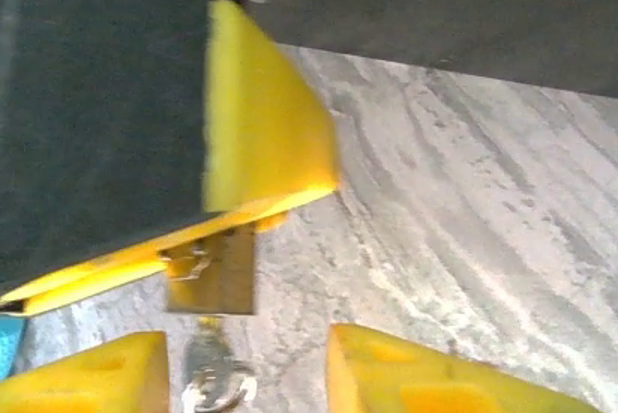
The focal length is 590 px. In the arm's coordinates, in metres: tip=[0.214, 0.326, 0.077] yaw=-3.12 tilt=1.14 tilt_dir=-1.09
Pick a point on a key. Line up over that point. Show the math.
Key: pixel (215, 382)
Going straight down, the gripper lands at: (248, 356)
Offset right in the picture ≈ -0.016 m
Offset up in the picture ≈ -0.002 m
Picture right, in the arm's axes = (cos(yaw), sin(yaw)) = (cos(-3.12), sin(-3.12)) = (-1.000, -0.022)
Picture up, in the arm's axes = (-sin(yaw), cos(yaw)) = (0.022, -1.000)
Move = offset right × picture right + offset up × picture up = -0.016 × (-1.000, -0.022) + (-0.002) × (0.022, -1.000) = (0.016, 0.002) m
New position = tip + move = (0.214, 0.326) + (0.016, 0.002) = (0.230, 0.328) m
Distance to move = √(0.016² + 0.002²) = 0.016 m
Lined up before moving (within 0.02 m)? 0.016 < 0.02, so yes
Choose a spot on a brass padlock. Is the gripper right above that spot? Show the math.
Brass padlock: pixel (210, 277)
Going straight down, the gripper lands at: (248, 356)
Offset right in the picture ≈ -0.009 m
Offset up in the picture ≈ 0.014 m
Picture right, in the arm's axes = (cos(yaw), sin(yaw)) = (cos(-3.12), sin(-3.12)) = (-1.000, -0.022)
Picture up, in the arm's axes = (-sin(yaw), cos(yaw)) = (0.022, -1.000)
Move = offset right × picture right + offset up × picture up = -0.009 × (-1.000, -0.022) + 0.014 × (0.022, -1.000) = (0.009, -0.014) m
New position = tip + move = (0.214, 0.326) + (0.009, -0.014) = (0.223, 0.312) m
Distance to move = √(0.009² + (-0.014)²) = 0.017 m
Lined up (within 0.02 m)? 0.017 < 0.02, so yes
